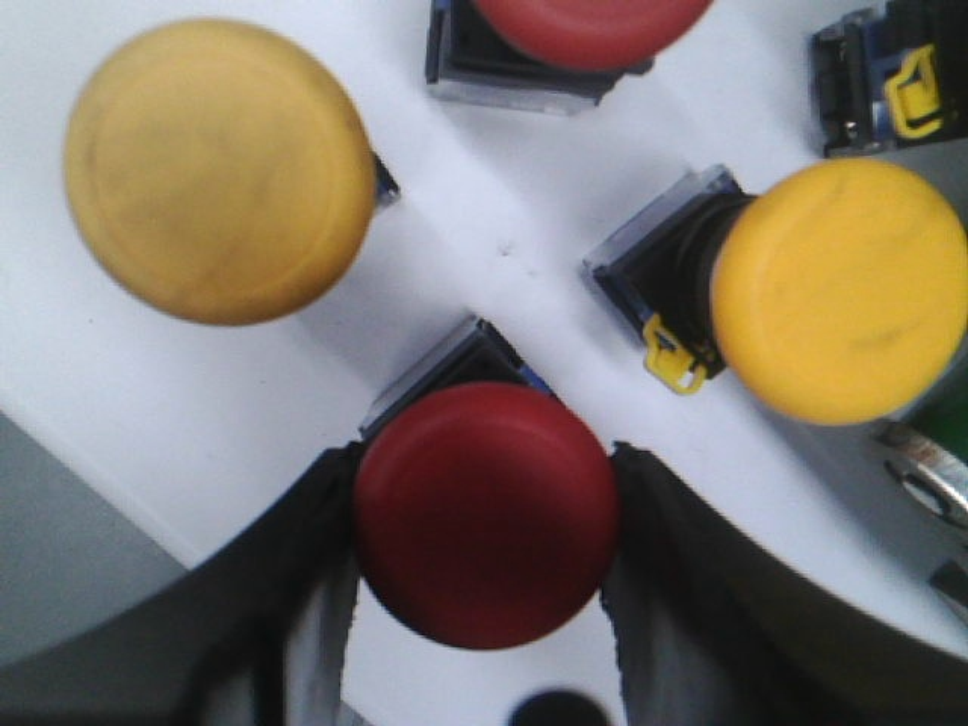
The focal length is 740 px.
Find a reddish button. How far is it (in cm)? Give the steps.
Location: (489, 498)
Edge pixels: (486, 383), (486, 648)
Size in the image = 648 - 383 = 265 px
Real size ≈ 3.8 cm
Depth = focal length · real size / size in the image = 740 · 3.8 / 265 = 10.6 cm
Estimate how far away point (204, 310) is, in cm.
9.6
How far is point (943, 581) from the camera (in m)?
0.196
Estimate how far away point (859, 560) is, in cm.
19.7
